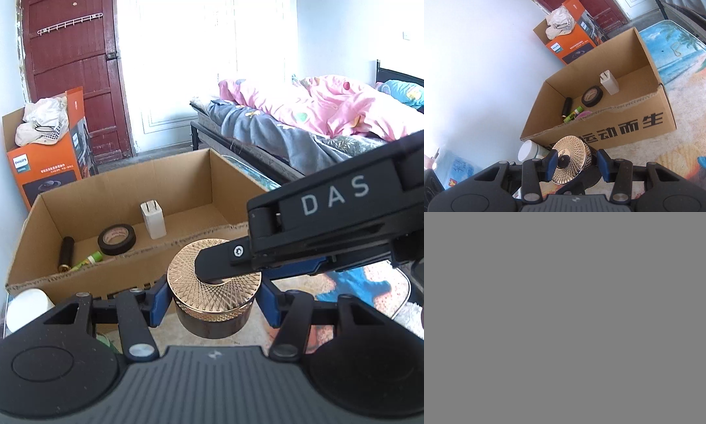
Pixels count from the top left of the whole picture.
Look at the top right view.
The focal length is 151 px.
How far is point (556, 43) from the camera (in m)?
1.297
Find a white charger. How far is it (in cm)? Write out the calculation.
Location: (609, 82)
Endpoints: (601, 72), (616, 93)
Size in pixels = sqrt((616 - 601)^2 + (93 - 72)^2) = 26 px
Actual size ≈ 6.3 cm
Depth = focal length * actual size / size in pixels = 151 * 6.3 / 26 = 36.6 cm
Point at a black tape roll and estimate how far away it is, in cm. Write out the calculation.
Location: (592, 96)
Endpoints: (583, 104), (600, 88)
Size in pixels = sqrt((600 - 583)^2 + (104 - 88)^2) = 23 px
Actual size ≈ 6.3 cm
Depth = focal length * actual size / size in pixels = 151 * 6.3 / 23 = 41.4 cm
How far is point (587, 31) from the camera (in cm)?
117.3
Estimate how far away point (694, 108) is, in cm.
20.5
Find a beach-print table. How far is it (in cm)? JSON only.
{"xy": [695, 75], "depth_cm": 22.9}
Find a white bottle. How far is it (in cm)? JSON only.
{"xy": [528, 153], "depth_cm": 28.0}
